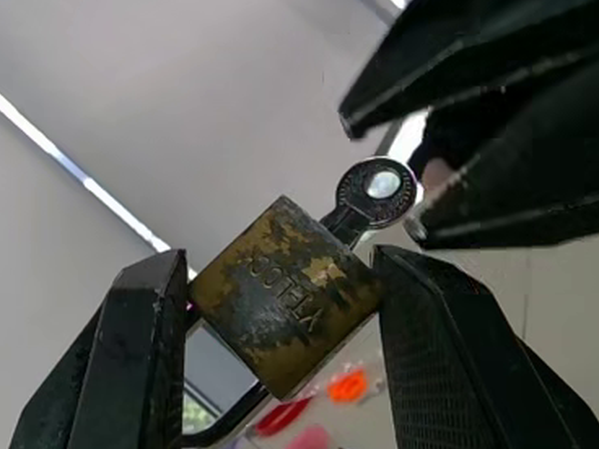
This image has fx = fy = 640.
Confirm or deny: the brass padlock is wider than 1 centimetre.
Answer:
yep
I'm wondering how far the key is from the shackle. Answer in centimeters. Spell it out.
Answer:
five centimetres
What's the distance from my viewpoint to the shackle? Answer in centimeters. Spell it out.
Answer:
eleven centimetres
